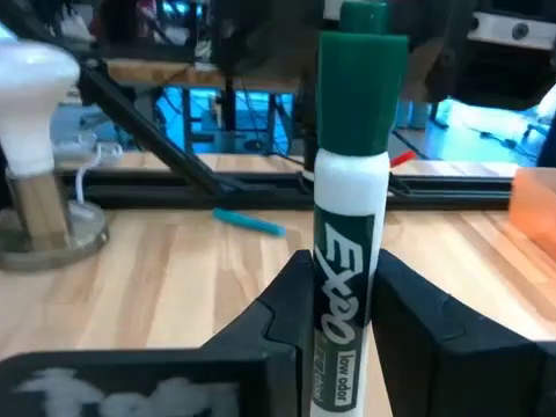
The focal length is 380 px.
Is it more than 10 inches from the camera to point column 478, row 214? yes
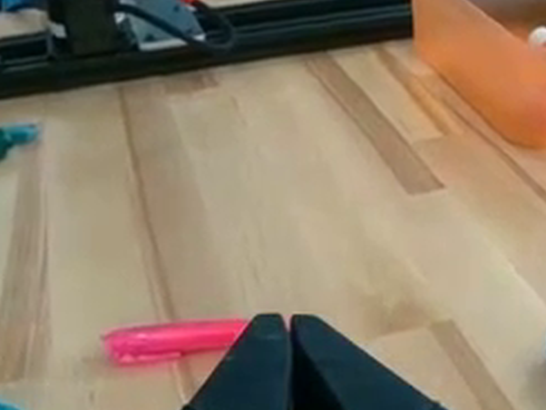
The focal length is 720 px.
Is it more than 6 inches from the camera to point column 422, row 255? yes
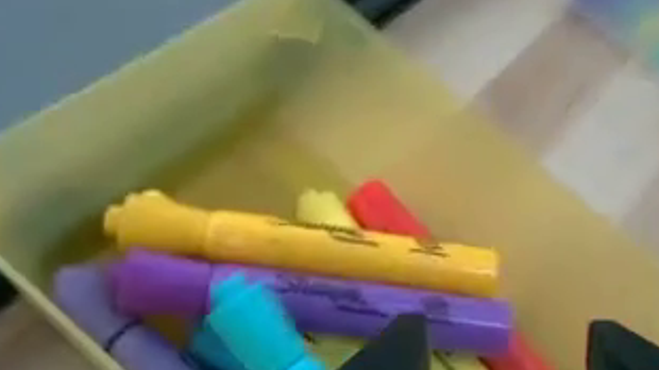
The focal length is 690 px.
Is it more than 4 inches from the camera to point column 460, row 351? yes
